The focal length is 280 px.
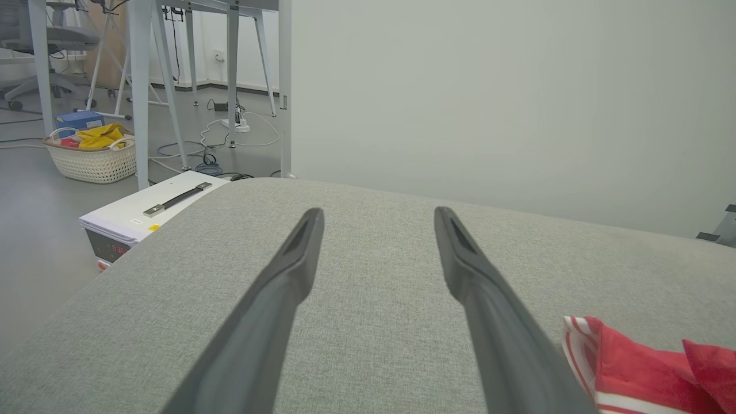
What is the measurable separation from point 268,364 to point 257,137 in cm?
193.0

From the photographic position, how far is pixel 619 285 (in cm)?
33.5

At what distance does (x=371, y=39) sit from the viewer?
1.983ft

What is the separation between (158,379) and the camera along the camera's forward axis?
19.8cm

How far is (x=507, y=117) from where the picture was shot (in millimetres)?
636

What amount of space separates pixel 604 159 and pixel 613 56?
9.05 inches

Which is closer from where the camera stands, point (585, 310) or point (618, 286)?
point (585, 310)

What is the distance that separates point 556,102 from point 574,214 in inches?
11.96

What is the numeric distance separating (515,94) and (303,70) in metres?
0.48

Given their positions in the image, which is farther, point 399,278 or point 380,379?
point 399,278

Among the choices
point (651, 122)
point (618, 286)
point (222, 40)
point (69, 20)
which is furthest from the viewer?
point (222, 40)

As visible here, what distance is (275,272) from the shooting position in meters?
0.07

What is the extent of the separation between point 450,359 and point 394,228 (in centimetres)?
18.5

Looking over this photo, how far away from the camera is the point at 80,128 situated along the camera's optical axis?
117.5 centimetres

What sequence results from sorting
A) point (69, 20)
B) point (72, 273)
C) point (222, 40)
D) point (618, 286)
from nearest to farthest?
point (618, 286) → point (72, 273) → point (69, 20) → point (222, 40)

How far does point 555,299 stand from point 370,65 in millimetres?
561

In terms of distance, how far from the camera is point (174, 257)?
12.24 inches

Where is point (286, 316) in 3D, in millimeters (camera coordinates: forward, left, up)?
(71, 21, -31)

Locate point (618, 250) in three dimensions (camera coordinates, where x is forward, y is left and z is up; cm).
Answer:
(41.6, -38.7, -8.1)

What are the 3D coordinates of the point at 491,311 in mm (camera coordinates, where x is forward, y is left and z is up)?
(65, -29, -27)

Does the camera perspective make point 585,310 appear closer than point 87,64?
Yes

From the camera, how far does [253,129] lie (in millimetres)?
1959

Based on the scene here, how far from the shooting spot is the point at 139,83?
854mm
